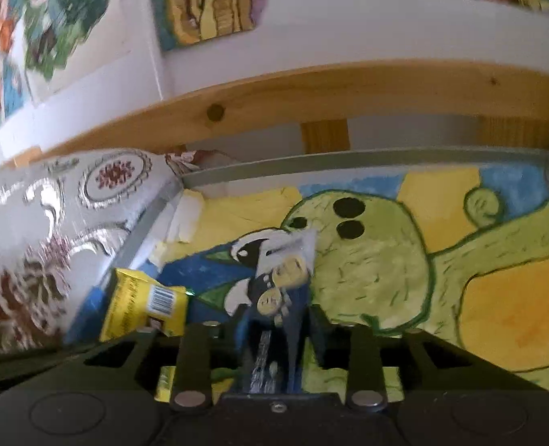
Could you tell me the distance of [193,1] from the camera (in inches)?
11.49

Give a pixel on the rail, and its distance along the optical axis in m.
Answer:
(316, 90), 0.267 m

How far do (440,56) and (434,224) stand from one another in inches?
8.61

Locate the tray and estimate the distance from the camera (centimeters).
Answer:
(356, 160), 24.2 centimeters

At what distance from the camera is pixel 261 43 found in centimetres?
31.0

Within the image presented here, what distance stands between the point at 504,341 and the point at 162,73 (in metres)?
0.441

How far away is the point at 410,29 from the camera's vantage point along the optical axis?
26.3 cm

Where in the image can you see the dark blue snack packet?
[280,283]

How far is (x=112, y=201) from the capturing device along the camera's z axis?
23.8cm

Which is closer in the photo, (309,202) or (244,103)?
(309,202)

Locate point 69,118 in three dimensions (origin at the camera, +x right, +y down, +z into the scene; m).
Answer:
(-0.345, -0.182, 0.403)

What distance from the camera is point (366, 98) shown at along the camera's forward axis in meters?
0.260

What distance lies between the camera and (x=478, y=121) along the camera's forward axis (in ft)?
0.782

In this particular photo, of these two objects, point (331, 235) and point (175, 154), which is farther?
point (175, 154)

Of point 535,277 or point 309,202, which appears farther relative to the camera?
point 309,202

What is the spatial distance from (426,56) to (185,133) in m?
0.287

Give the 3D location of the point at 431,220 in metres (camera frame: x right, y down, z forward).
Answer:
(0.113, -0.003, 0.198)

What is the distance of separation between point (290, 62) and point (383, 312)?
0.942 feet

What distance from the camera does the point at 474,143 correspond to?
25.1 cm

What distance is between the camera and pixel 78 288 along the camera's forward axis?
0.191m
